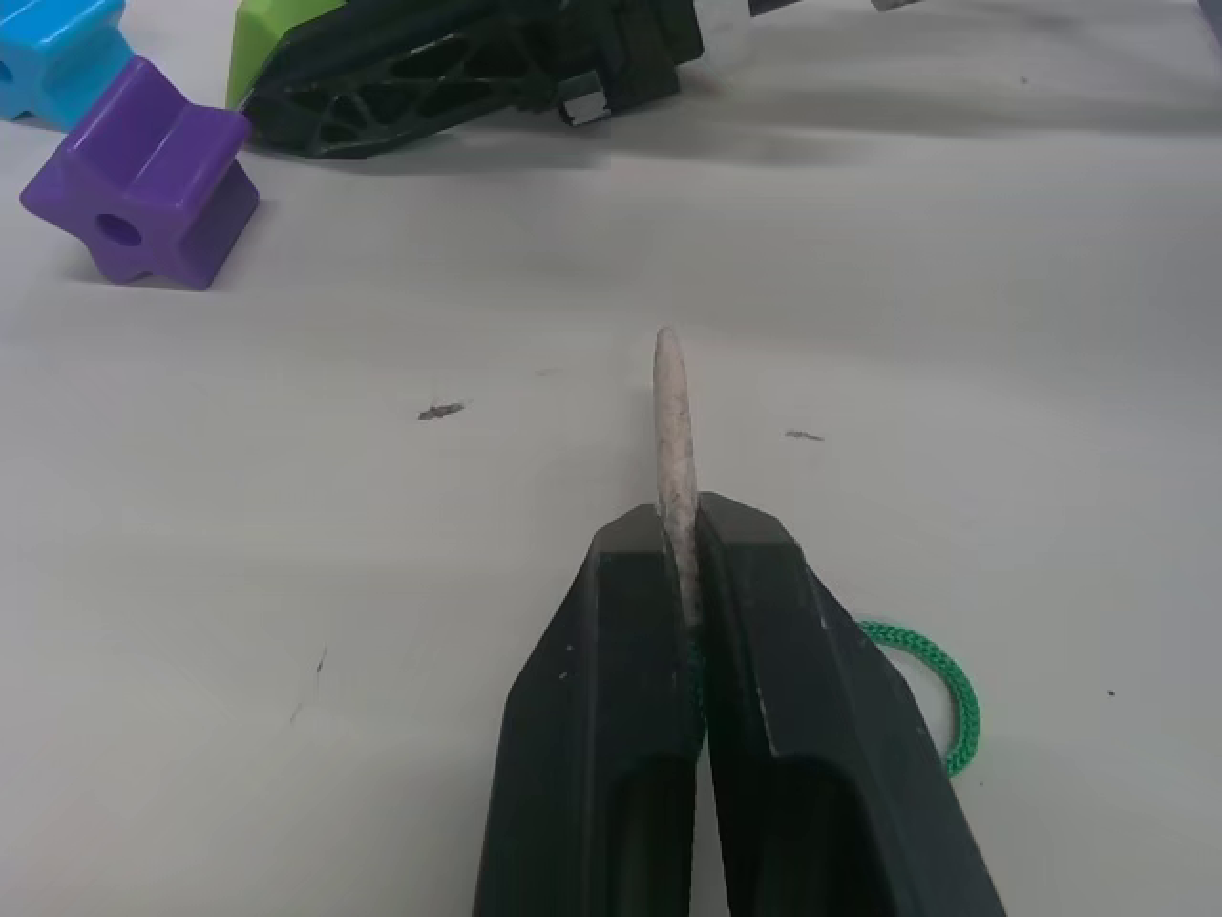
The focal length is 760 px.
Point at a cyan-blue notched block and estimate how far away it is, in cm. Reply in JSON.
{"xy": [65, 48], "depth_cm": 16.6}
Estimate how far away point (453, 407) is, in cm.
12.4
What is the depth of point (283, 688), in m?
0.099
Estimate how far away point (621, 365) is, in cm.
12.8
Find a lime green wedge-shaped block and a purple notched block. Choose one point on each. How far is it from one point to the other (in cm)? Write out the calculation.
Lime green wedge-shaped block: pixel (252, 52), depth ≈ 15.7 cm
Purple notched block: pixel (146, 182), depth ≈ 12.8 cm
Difference in the image plane ≈ 3.8 cm
Depth difference = 15.7 − 12.8 = 2.9 cm
Total distance = √(difference in the image plane² + depth difference²) = √(3.8² + 2.9²) = 4.8 cm
